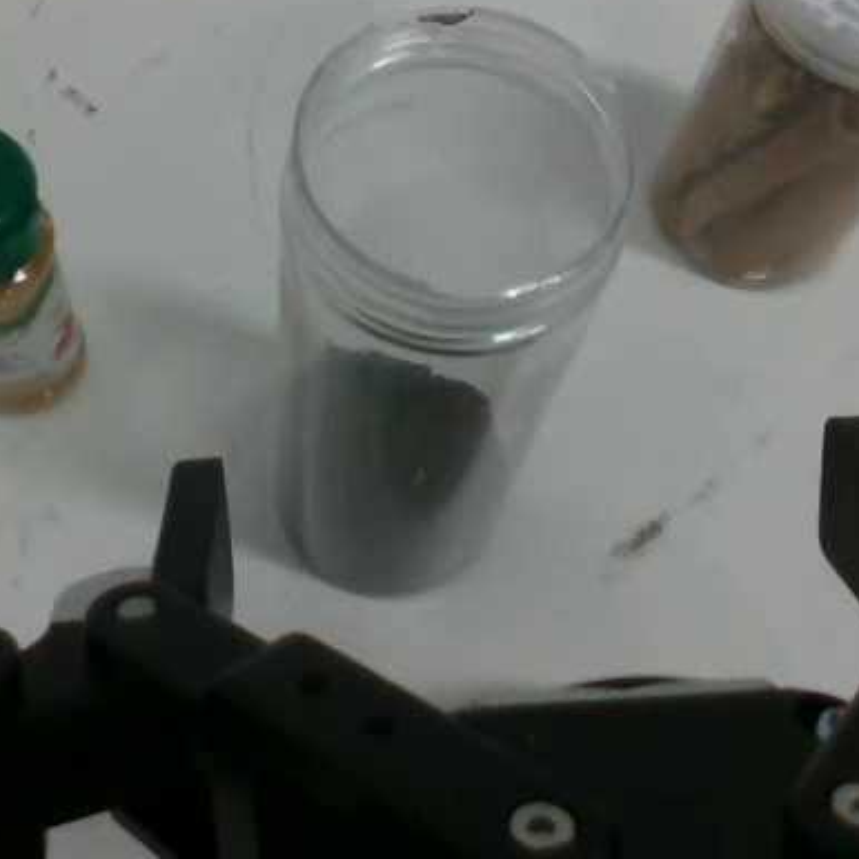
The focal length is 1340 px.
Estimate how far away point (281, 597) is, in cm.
37.9
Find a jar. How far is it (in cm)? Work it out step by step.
Location: (459, 174)
Edges: (280, 272), (582, 332)
Span in the image = √((582 - 280)² + (332 - 272)²) = 308 px
Real span ≈ 5.8 cm
Distance = focal length · real span / span in the image = 1340 · 5.8 / 308 = 25.2 cm
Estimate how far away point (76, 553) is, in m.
0.38
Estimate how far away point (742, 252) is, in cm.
41.4
